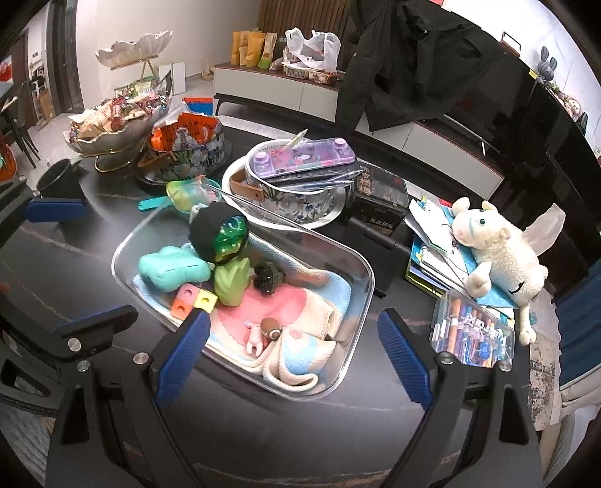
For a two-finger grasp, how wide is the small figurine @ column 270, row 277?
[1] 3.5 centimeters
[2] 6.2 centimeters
[1]
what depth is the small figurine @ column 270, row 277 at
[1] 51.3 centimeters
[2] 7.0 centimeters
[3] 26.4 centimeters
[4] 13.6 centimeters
[3]
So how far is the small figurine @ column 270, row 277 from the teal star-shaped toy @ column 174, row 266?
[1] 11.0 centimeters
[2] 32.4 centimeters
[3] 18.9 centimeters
[1]
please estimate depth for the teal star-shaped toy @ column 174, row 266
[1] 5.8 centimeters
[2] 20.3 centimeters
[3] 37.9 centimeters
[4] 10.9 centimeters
[2]
